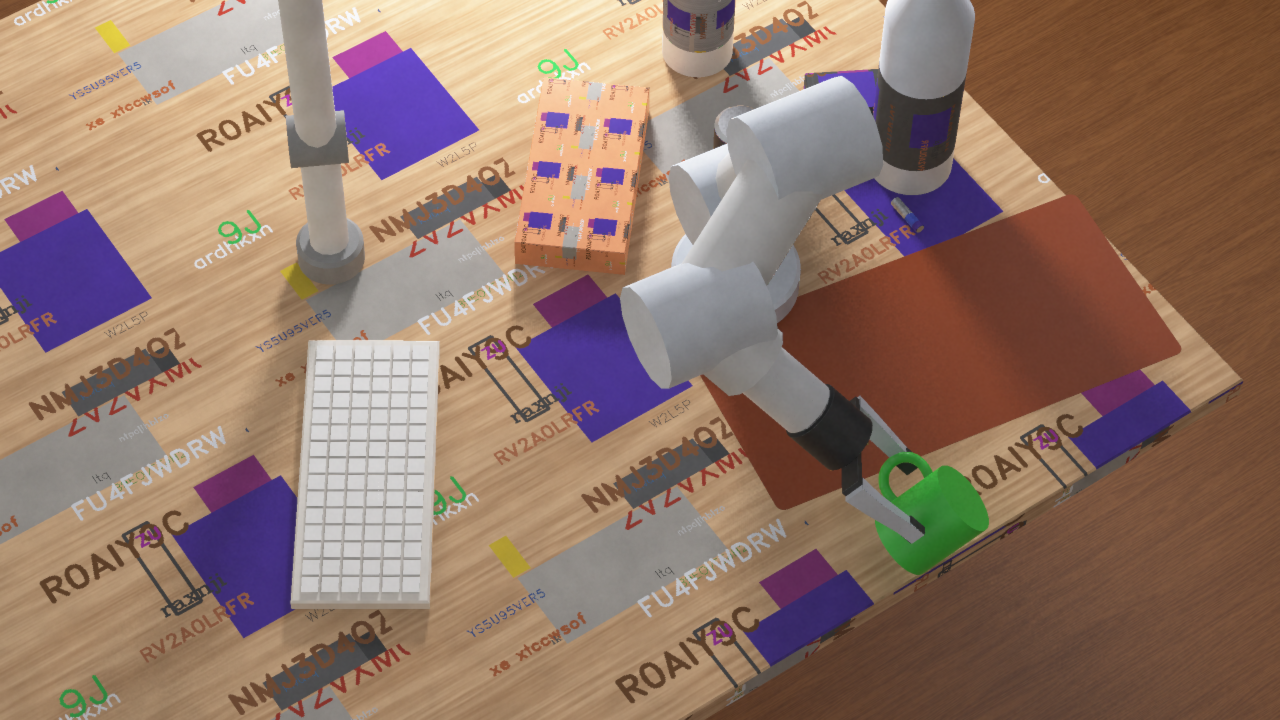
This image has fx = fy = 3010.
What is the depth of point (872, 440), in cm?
283.9
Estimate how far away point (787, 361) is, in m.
2.716
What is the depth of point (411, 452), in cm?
291.5
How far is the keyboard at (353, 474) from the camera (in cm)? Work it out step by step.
Real span ≈ 13.0 cm
Opposite edges: (299, 472), (434, 477)
Span in the image = √((434 - 299)² + (477 - 472)²) = 135 px
Depth = focal length × real span / span in the image = 3010 × 13.0 / 135 = 289.9 cm
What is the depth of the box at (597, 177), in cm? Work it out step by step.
Real span ≈ 11.4 cm
Opposite edges: (527, 167), (637, 183)
Span in the image = √((637 - 527)² + (183 - 167)²) = 111 px
Depth = focal length × real span / span in the image = 3010 × 11.4 / 111 = 309.1 cm
